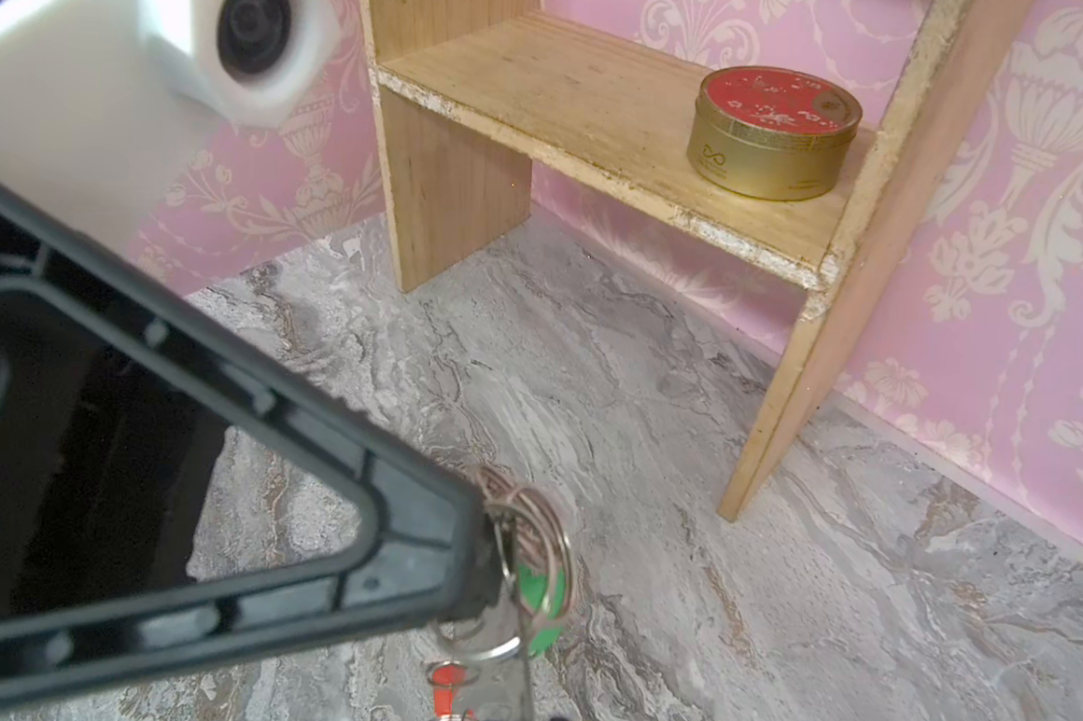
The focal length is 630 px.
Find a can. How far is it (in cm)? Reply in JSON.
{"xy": [775, 122], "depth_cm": 37.0}
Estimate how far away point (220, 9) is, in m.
0.117
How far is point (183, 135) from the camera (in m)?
0.128
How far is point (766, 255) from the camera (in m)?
0.356
